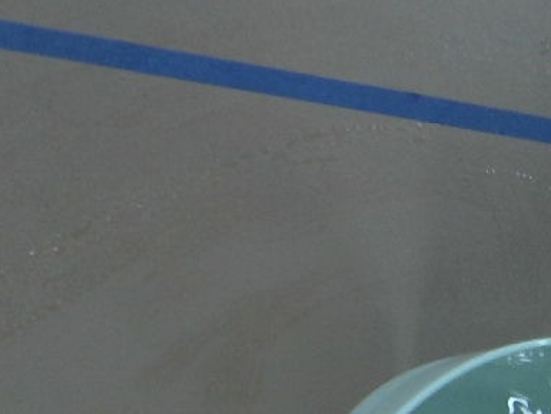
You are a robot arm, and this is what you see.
(1) Tell me the distance between the camera and pixel (206, 288). Measure in cm. Roughly is fine.
Solution: Close to 24 cm.
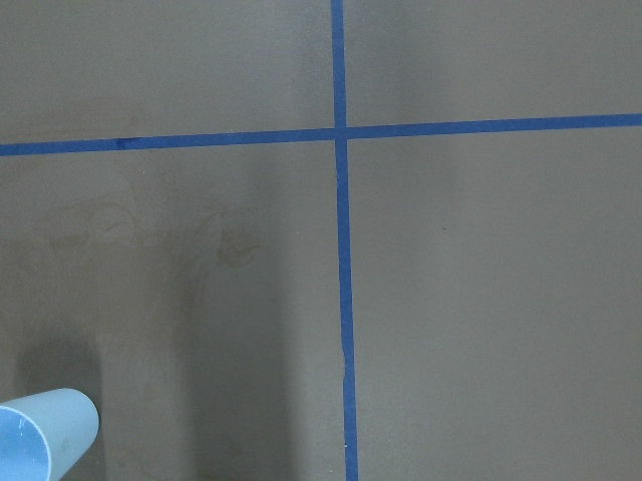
(2) Tell me the distance between the camera and pixel (446, 157). Measure in cm. Roughly is fine.
Solution: Close to 39 cm.
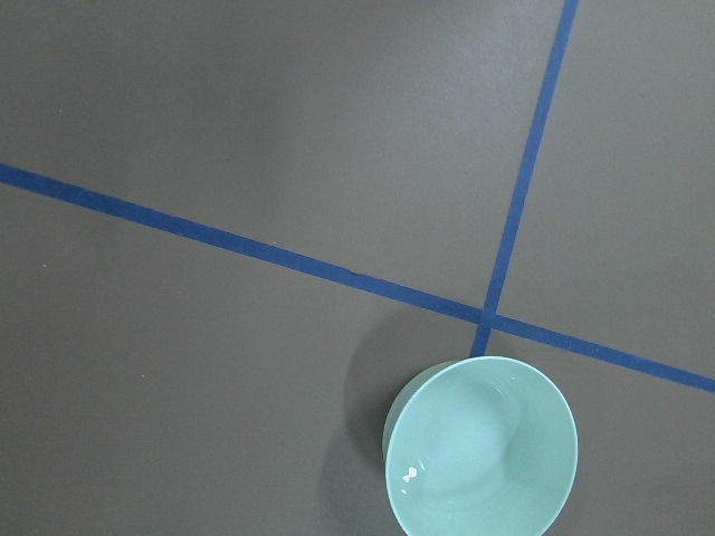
(3) Tell me the distance between the camera and pixel (165, 361). Measure in cm. Roughly is fine.
Solution: Close to 30 cm.
